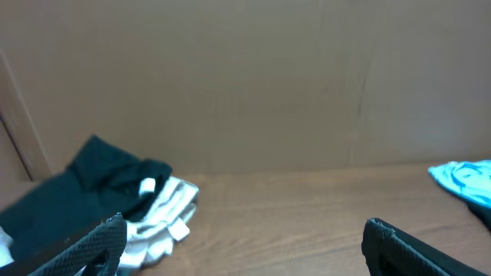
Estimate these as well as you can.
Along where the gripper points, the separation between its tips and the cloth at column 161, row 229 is 9 inches.
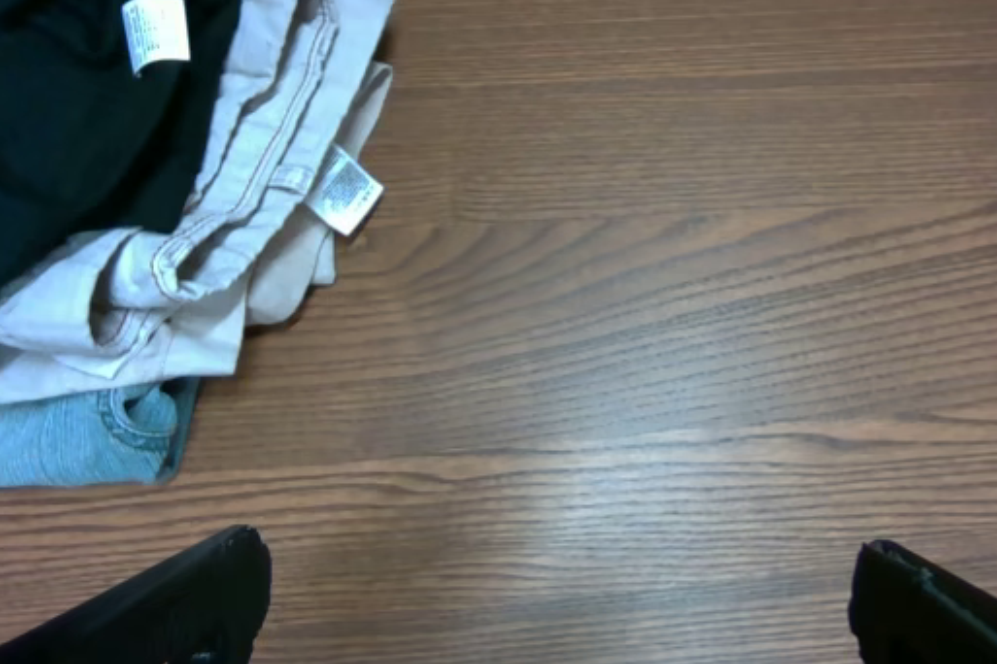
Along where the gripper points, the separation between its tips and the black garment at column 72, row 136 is 7 inches.
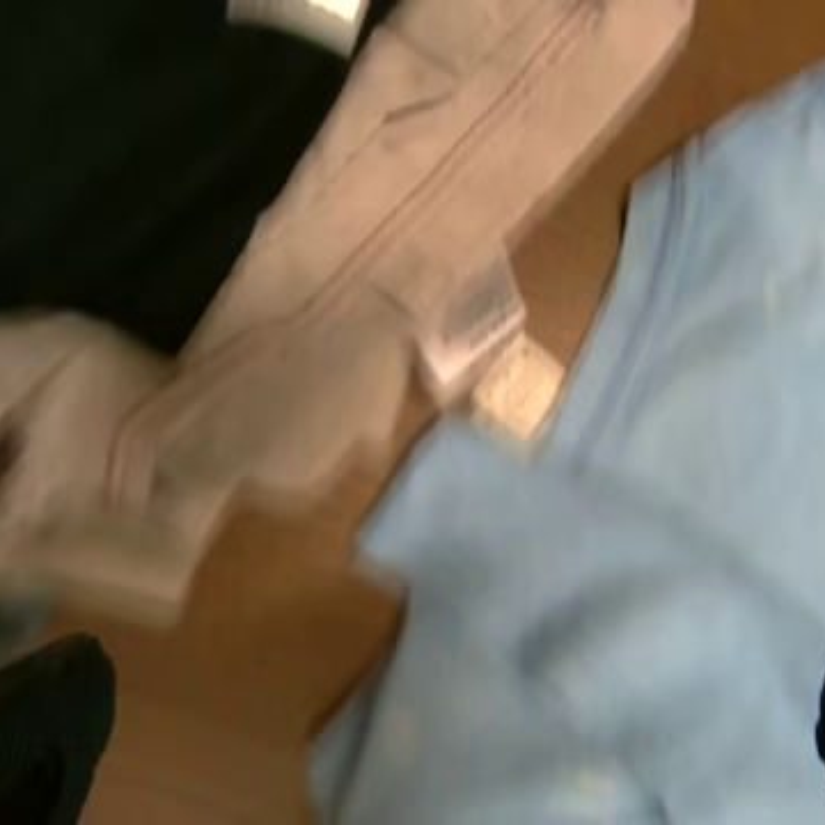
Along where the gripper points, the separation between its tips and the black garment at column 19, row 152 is 2 inches.
